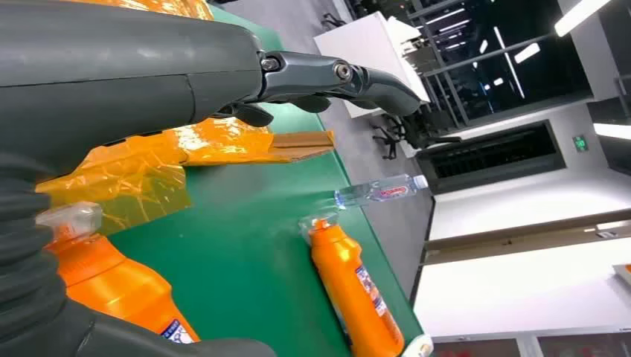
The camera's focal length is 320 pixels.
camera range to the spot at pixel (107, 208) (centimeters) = 22.4
